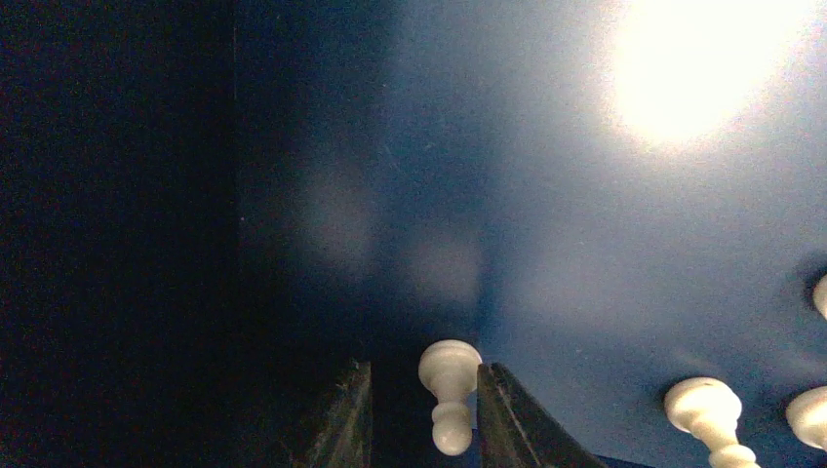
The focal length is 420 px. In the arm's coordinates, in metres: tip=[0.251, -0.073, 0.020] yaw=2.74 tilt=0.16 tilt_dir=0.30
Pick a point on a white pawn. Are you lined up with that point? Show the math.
White pawn: at (449, 361)
Going straight down, the gripper lands at: (424, 374)
Error right in the image ~ 0.006 m
Error up in the image ~ 0.001 m
Image right, in the arm's axes = (cos(yaw), sin(yaw)) = (cos(2.74), sin(2.74)) = (-0.920, 0.391)
Image up, in the arm's axes = (-sin(yaw), cos(yaw)) = (-0.391, -0.920)
Move = error right * image right + error up * image up = 0.006 * (-0.920, 0.391) + 0.001 * (-0.391, -0.920) = (-0.006, 0.001) m
Goal = tip + move = (0.251, -0.073) + (-0.006, 0.001) = (0.245, -0.072) m
Length of the move = sqrt((-0.006)**2 + 0.001**2) = 0.006 m
Lined up (within 0.02 m)? 0.006 < 0.02, so yes
